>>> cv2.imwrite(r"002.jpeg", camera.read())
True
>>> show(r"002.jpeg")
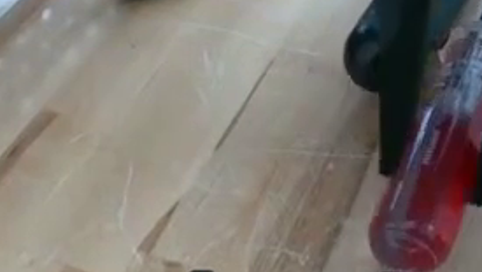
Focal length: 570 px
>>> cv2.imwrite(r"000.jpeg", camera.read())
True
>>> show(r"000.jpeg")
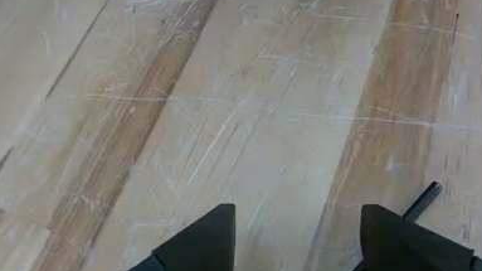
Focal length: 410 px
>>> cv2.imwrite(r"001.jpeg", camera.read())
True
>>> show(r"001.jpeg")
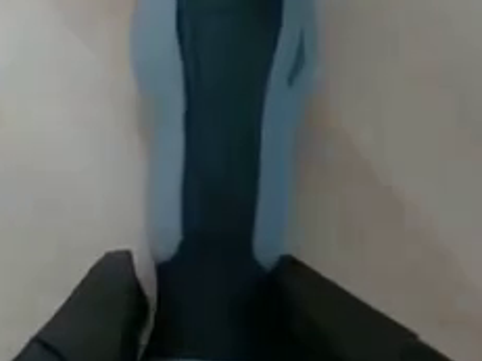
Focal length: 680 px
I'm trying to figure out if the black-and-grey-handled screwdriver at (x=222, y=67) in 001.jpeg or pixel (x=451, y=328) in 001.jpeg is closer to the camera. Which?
The black-and-grey-handled screwdriver at (x=222, y=67) in 001.jpeg, I think.
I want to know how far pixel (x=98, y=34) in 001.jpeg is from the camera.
The camera is 0.122 m from pixel (x=98, y=34) in 001.jpeg.
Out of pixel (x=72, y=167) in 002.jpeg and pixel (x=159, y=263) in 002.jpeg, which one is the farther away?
Pixel (x=72, y=167) in 002.jpeg is deeper.
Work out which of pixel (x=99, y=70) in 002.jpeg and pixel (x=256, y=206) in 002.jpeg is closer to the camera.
Pixel (x=256, y=206) in 002.jpeg is in front.
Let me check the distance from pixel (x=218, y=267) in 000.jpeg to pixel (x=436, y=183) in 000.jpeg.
Estimated: 0.069 m.
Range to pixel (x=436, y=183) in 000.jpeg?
I'd estimate 0.113 m.
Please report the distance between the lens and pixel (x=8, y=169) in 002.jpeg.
I'd estimate 0.237 m.
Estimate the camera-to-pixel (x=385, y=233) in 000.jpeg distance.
0.085 m, roughly.
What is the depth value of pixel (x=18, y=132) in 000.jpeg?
It's roughly 0.173 m from the lens.
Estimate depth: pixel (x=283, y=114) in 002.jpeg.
0.222 m from the camera.
